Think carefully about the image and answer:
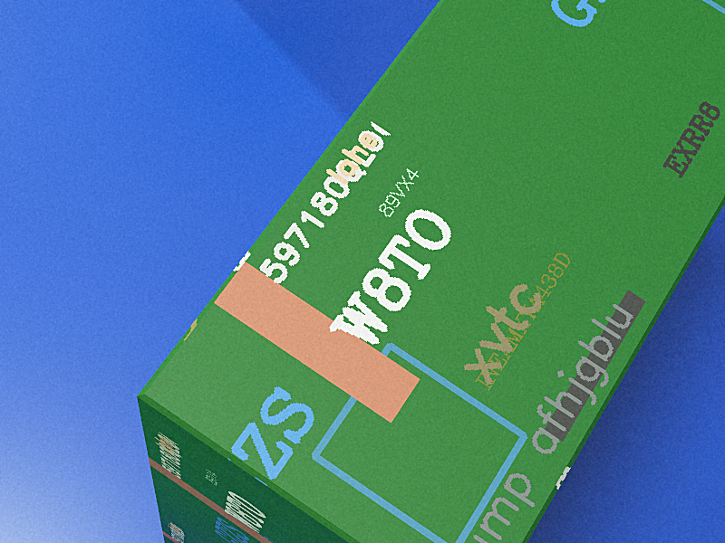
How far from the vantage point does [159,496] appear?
25.4cm

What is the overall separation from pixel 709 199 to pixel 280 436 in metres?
0.08

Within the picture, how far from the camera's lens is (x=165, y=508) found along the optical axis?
265mm

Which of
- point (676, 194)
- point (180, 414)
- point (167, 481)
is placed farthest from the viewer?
point (167, 481)

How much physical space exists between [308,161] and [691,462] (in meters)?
0.17

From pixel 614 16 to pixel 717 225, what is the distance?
0.814ft

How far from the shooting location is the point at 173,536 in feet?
1.01

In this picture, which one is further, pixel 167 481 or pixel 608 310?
pixel 167 481

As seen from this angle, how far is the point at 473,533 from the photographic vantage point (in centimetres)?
16.8

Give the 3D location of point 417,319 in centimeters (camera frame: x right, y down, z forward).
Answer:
(0.8, 0.7, 17.8)

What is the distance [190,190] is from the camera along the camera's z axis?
0.41 meters

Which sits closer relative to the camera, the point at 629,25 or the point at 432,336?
the point at 432,336

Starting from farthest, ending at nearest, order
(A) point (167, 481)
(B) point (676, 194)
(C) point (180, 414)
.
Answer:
(A) point (167, 481) → (B) point (676, 194) → (C) point (180, 414)

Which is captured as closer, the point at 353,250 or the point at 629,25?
the point at 353,250

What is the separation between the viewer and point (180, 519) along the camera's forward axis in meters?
0.27

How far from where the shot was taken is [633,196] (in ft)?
0.62

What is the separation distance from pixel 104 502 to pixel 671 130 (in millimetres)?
239

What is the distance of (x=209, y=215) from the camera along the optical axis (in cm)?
40.5

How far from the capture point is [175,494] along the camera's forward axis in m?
0.23

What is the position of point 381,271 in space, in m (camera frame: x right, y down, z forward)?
(0.003, 0.000, 0.180)

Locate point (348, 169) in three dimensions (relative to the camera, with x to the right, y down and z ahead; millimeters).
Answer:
(-2, -16, 185)

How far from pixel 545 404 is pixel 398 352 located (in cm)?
2.4
